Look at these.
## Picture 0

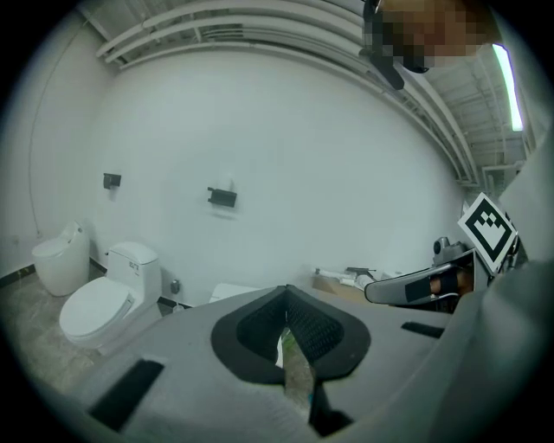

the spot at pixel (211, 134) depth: 69.5cm
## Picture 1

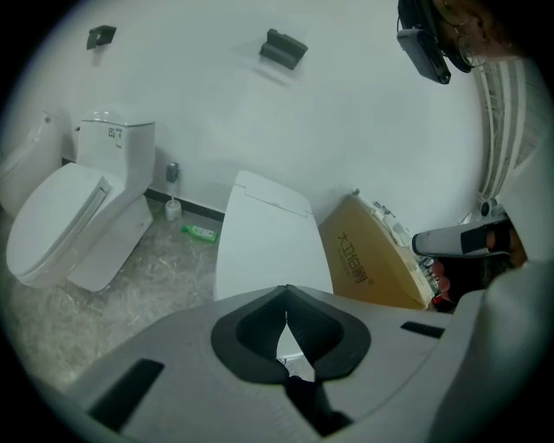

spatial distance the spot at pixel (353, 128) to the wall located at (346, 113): 9.2cm
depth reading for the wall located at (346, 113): 52.0cm
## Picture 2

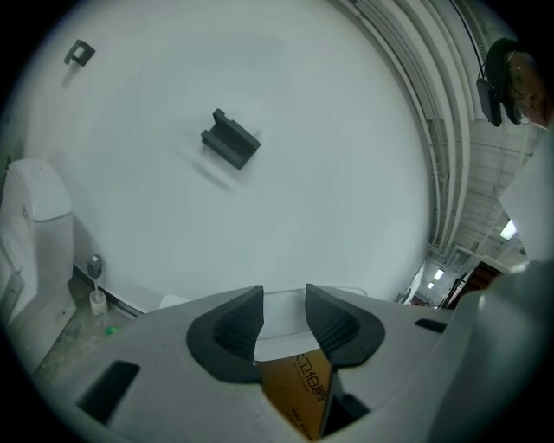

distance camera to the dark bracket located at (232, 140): 36.1cm
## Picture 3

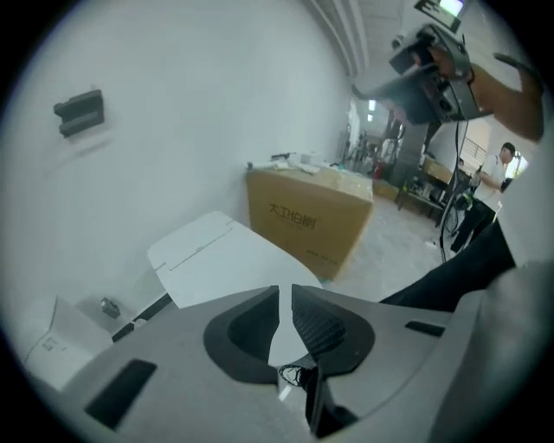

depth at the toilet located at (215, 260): 43.4cm
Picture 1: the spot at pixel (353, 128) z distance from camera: 57.2cm
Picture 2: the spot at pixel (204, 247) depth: 47.2cm
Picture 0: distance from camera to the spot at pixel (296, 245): 88.5cm
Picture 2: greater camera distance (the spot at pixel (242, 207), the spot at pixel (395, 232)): The spot at pixel (395, 232)
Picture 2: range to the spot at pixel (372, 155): 63.9cm
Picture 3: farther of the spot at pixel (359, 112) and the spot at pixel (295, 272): The spot at pixel (359, 112)
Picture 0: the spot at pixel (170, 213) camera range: 74.3cm
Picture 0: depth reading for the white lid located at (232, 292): 66.5cm
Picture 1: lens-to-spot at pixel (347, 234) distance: 78.5cm
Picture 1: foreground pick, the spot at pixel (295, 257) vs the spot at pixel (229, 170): The spot at pixel (295, 257)
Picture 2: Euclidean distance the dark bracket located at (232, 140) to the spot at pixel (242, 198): 20.6cm
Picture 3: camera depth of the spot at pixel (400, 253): 112.0cm
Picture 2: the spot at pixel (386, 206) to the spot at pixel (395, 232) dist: 40.8cm
